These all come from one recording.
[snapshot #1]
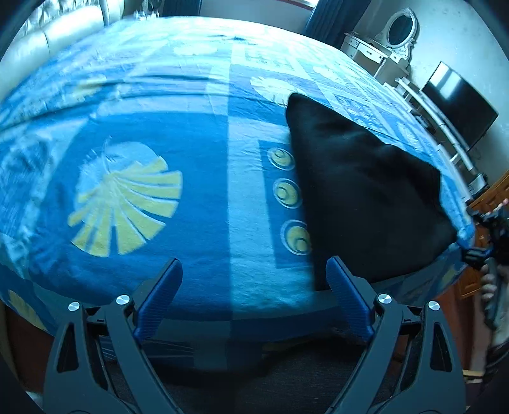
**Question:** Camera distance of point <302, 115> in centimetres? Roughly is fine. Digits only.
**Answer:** 24

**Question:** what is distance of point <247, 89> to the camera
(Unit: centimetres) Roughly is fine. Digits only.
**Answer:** 31

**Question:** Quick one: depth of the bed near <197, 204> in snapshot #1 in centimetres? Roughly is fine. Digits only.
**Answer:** 17

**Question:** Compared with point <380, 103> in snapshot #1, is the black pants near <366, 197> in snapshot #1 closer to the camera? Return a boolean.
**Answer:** True

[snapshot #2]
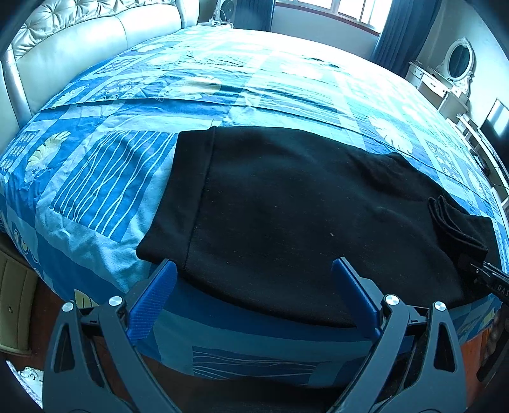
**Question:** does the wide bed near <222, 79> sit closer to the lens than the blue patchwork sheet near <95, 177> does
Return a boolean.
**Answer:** False

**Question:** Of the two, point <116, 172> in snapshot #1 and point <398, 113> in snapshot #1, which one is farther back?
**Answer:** point <398, 113> in snapshot #1

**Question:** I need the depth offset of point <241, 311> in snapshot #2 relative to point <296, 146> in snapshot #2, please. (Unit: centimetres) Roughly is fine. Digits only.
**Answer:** -6

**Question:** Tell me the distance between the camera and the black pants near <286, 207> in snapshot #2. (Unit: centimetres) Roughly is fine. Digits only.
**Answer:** 16

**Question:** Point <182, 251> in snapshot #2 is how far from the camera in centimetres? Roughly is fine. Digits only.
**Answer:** 13

